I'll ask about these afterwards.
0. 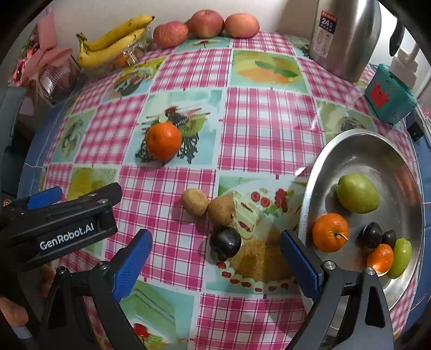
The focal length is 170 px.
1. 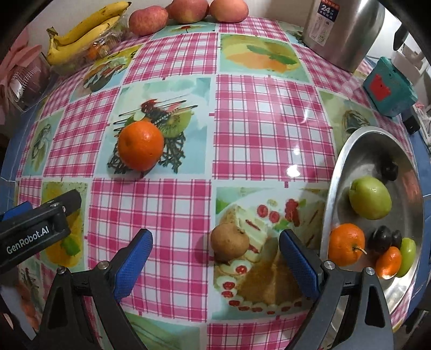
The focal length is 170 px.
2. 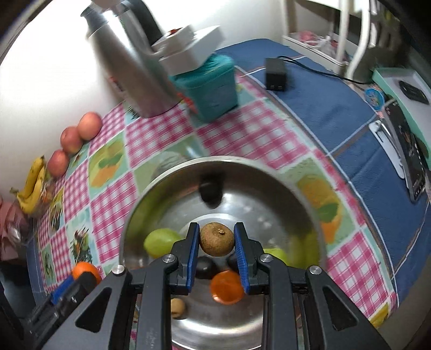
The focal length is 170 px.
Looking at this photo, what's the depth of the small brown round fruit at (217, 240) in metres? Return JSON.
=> {"result_m": 0.104}
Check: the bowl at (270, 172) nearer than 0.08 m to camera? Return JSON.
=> {"result": false}
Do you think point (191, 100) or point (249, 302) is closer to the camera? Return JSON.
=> {"result": "point (249, 302)"}
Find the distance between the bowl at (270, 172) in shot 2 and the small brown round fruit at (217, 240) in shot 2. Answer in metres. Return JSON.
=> {"result_m": 0.094}
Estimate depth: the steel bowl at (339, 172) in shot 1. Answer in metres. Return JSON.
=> {"result_m": 0.095}
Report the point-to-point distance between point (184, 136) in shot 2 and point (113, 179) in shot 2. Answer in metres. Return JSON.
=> {"result_m": 0.150}
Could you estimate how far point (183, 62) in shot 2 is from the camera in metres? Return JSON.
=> {"result_m": 0.152}
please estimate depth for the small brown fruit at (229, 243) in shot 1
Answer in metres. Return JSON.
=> {"result_m": 0.098}
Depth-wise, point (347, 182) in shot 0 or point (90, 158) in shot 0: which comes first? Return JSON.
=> {"result": "point (347, 182) in shot 0"}
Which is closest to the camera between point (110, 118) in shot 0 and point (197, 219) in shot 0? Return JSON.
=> {"result": "point (197, 219) in shot 0"}
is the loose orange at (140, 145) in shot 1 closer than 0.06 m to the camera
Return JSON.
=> {"result": false}
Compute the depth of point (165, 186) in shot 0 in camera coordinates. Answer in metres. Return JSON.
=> {"result_m": 0.170}
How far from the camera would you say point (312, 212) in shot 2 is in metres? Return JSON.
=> {"result_m": 0.138}
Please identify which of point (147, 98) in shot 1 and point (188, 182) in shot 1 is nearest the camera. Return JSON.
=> {"result": "point (188, 182) in shot 1"}
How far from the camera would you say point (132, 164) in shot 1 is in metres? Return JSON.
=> {"result_m": 0.114}
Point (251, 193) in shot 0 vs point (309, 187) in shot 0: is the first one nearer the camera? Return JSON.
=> {"result": false}
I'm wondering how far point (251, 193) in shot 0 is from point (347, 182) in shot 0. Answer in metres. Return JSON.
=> {"result_m": 0.097}
